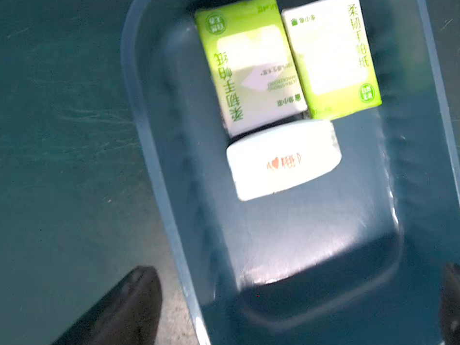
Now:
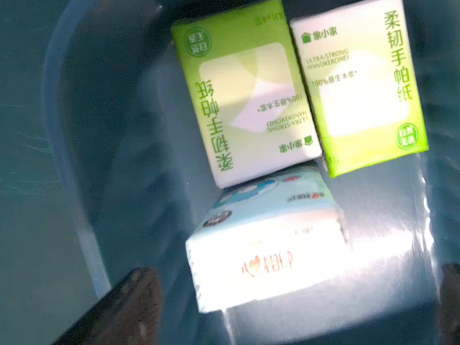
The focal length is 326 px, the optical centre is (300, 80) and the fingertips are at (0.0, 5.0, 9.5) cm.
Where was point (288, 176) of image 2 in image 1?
[284, 123]
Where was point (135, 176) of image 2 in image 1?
[166, 127]
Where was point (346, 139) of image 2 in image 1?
[324, 96]
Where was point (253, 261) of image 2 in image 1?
[274, 161]
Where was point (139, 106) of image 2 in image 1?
[164, 78]
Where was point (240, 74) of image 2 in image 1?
[247, 47]
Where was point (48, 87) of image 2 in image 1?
[128, 49]
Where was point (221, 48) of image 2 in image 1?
[233, 28]
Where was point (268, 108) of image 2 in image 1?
[268, 73]
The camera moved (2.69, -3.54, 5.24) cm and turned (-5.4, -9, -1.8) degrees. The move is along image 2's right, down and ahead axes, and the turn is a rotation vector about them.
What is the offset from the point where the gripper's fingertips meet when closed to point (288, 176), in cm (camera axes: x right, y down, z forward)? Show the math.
Match in image 1: (284, 123)
Lens distortion: small
Without the rotation = (284, 123) rotated by (5.4, 9, 1.8) degrees = (334, 92)
Disparity in y = 92 - 176 = -84 px
Pixels from centre = 92 - 80 = 12 px
Depth = (focal length * move down - pixels from centre * move ahead) / disparity = (326 * (-3.54) - 12 * 5.24) / (-84) = (-1154.04 - 62.88) / (-84) = -1216.92 / (-84) = 14.5 cm
Right of the camera ≈ -0.5 cm
Down from the camera ≈ 3.9 cm
From the fingertips = (right, down, depth) - fingertips = (-0.5, 3.9, 14.5) - (0.0, 5.0, 9.5) = (-0.5, -1.1, 5.0) cm
Would the fingertips close on that exact spot? no
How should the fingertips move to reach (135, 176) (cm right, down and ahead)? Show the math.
Match in image 1: (166, 127)
Lens distortion: small
Without the rotation = (166, 127) rotated by (5.4, 9, 1.8) degrees = (223, 91)
Disparity in x = 223 - 135 = 88 px
Pixels from centre = 223 - 300 = -77 px
Depth = (focal length * move right - pixels from centre * move ahead) / disparity = (326 * 2.69 - (-77) * 5.24) / 88 = (876.94 - (-403.48)) / 88 = 1280.42 / 88 = 14.6 cm
Right of the camera ≈ -7.4 cm
Down from the camera ≈ 4.0 cm
From the fingertips = (right, down, depth) - fingertips = (-7.4, 4.0, 14.6) - (0.0, 5.0, 9.5) = (-7.4, -1.0, 5.1) cm
Would the fingertips close on that exact spot? no
